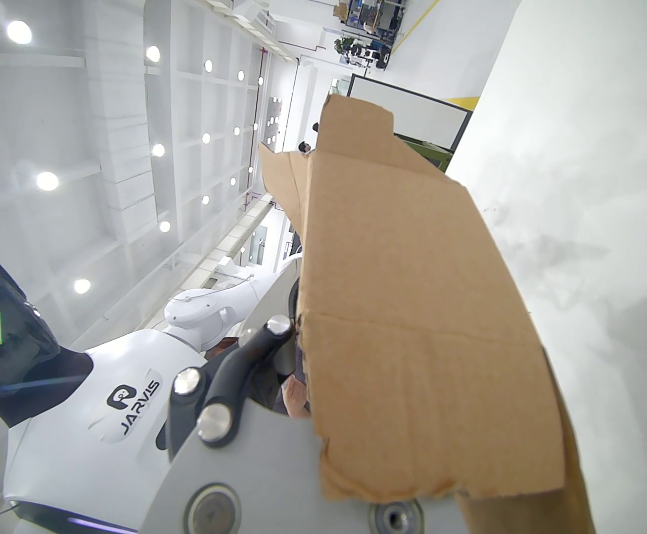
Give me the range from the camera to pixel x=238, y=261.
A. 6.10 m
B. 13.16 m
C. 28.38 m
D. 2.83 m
A.
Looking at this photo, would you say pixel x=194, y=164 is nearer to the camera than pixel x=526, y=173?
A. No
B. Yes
A.
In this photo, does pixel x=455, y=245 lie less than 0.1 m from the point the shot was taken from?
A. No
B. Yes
B.
